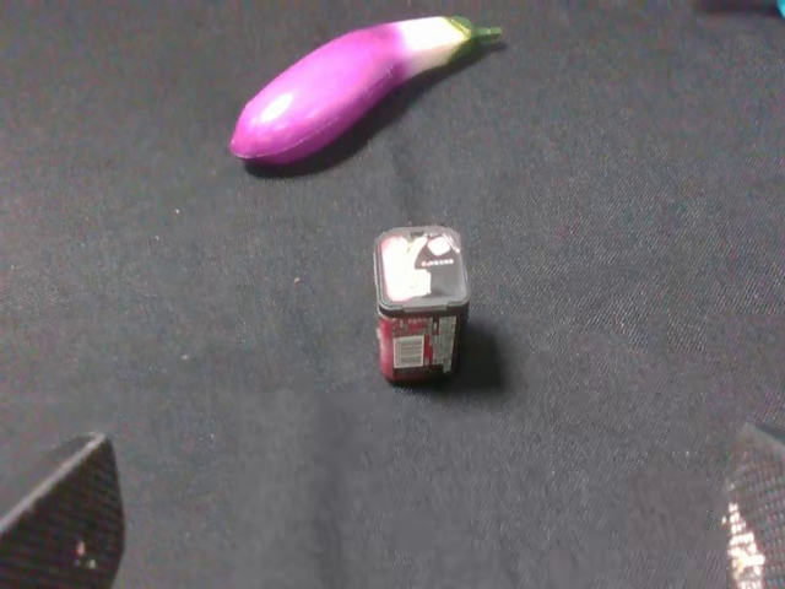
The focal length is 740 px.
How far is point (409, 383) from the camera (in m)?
0.40
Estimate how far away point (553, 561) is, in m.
0.35
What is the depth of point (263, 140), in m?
0.46
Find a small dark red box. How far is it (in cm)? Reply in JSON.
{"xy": [420, 306], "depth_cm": 33.5}
